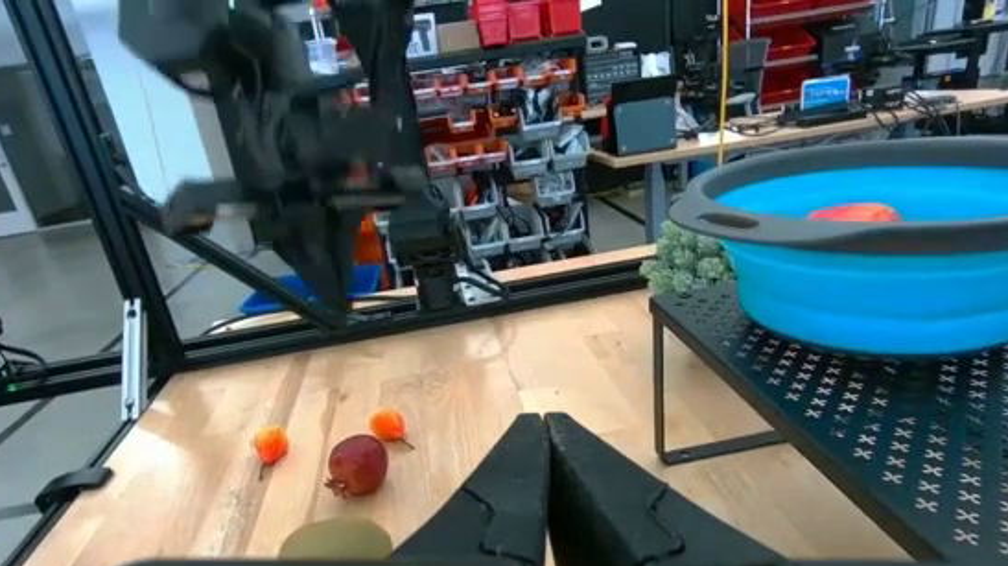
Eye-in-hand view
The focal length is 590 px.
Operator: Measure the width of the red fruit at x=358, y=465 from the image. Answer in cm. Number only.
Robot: 4.5
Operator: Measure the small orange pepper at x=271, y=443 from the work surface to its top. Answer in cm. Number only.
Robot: 2.4
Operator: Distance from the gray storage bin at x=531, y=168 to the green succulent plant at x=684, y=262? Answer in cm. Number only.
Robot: 184.7
